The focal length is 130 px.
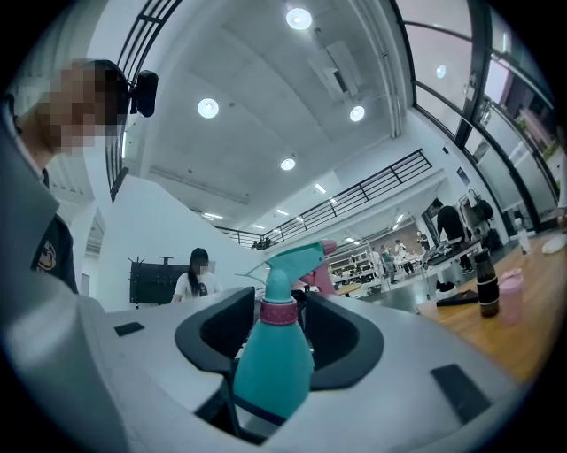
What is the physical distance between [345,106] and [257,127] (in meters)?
2.801

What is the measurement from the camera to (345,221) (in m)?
4.058

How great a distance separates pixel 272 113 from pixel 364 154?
3420 millimetres

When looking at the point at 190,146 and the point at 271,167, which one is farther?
the point at 271,167

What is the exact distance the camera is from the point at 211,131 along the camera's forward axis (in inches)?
121.32

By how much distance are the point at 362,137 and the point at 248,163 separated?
419.1 cm

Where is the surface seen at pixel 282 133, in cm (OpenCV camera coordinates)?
(3.9, -280.4, 364.5)

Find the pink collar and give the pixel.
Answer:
[277, 311]

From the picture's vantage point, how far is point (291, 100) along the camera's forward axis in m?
2.862

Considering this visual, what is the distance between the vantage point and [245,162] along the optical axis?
4.182m

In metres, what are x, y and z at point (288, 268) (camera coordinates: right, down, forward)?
(0.007, 0.041, 0.121)

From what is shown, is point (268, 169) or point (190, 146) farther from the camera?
point (268, 169)

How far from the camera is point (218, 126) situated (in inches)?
118.78

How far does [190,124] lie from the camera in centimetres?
272.9

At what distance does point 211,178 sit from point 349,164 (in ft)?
16.754

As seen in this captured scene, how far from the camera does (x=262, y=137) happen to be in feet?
11.912

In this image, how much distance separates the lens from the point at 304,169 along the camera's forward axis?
15.858ft
